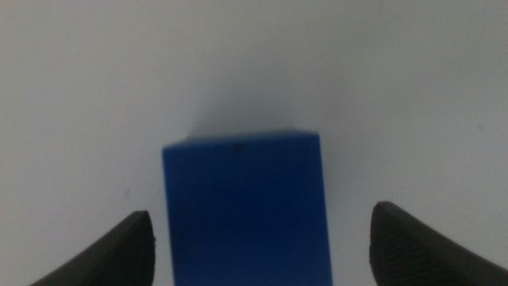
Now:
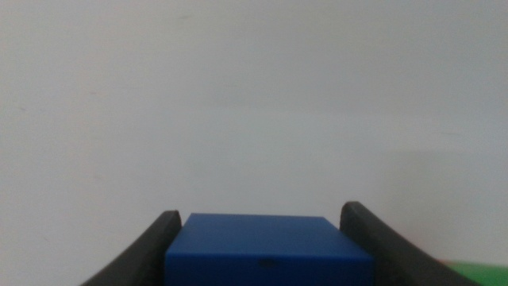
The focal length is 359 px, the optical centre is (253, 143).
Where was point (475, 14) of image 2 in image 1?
out of view
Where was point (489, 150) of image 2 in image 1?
out of view
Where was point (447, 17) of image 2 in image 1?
out of view
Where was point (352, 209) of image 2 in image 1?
on the gripper
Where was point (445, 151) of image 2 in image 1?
out of view
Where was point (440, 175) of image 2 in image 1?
out of view
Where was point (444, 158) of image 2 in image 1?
out of view
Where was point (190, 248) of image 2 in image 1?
on the gripper
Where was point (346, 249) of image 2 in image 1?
on the gripper
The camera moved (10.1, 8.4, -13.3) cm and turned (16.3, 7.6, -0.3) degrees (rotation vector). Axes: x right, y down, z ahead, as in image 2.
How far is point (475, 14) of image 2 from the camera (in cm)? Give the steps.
In image 1: out of view, so can't triangulate
Estimated depth: about 37.7 cm
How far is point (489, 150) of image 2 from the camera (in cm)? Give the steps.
In image 1: out of view, so can't triangulate
Estimated depth: about 34.6 cm
